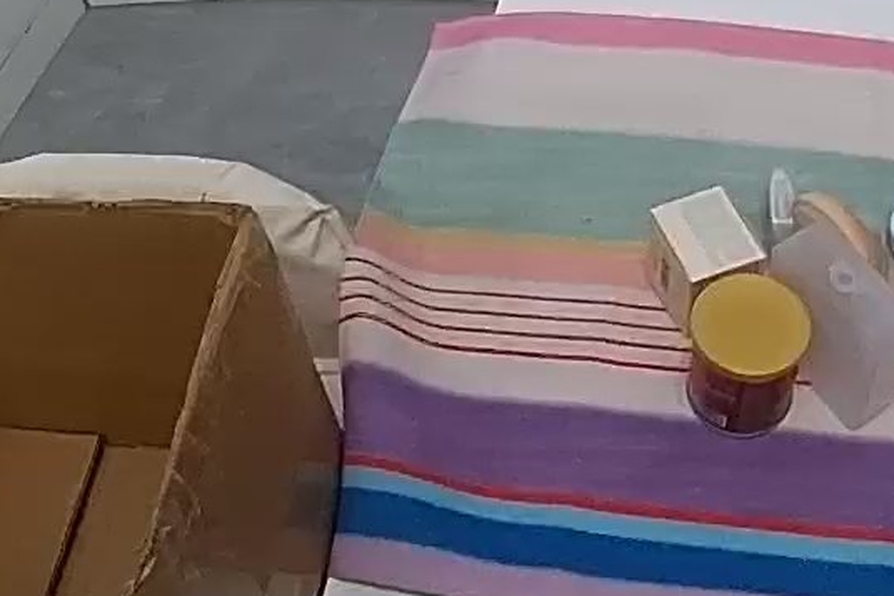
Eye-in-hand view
If the robot was trying to centre the yellow lid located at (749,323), did its aim overshoot to the right? Format: JSON
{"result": "no"}
Going by the picture, should the yellow lid be shifted right or left to make it less off-centre? Format: JSON
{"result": "left"}
